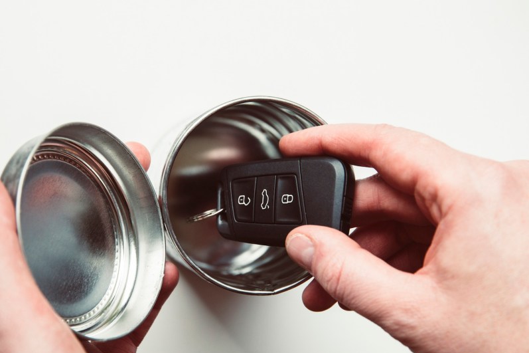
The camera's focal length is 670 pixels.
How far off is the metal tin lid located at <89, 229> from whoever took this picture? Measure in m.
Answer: It's roughly 0.297 m from the lens.
